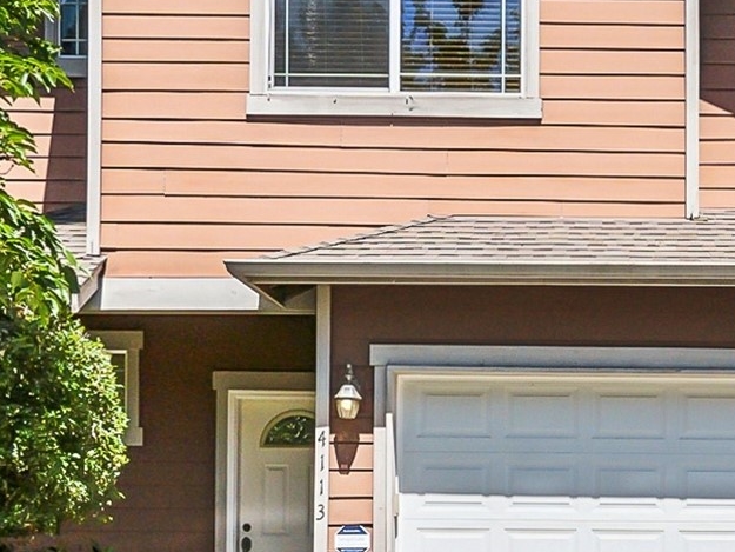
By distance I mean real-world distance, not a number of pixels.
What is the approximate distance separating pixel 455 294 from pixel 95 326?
290cm

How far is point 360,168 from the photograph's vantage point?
1115cm

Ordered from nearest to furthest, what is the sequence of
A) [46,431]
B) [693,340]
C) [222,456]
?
[46,431] → [693,340] → [222,456]

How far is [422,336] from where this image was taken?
10.0m

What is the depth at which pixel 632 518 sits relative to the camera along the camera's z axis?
9.83 metres

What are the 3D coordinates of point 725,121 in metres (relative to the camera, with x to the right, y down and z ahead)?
(2.50, -1.08, 11.41)

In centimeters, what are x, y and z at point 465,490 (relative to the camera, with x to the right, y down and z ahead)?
(59, 129, 995)

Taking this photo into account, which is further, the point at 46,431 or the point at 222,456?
the point at 222,456

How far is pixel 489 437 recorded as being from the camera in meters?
9.98

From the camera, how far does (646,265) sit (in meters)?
9.51

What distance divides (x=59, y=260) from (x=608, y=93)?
15.0ft

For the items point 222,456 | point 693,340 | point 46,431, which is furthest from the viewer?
point 222,456

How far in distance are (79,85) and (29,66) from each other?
4.29m

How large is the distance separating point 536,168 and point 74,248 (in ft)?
10.2

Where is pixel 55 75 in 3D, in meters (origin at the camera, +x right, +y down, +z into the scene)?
(-1.47, -0.95, 8.10)

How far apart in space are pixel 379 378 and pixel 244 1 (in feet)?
9.57

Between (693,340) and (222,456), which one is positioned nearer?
(693,340)

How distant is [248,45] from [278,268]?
218 cm

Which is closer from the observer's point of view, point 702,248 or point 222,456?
point 702,248

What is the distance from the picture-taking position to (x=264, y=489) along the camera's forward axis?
11.9 meters

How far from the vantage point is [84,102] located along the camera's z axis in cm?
1204

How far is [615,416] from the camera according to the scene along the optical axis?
9919 millimetres

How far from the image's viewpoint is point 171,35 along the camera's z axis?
1135 cm
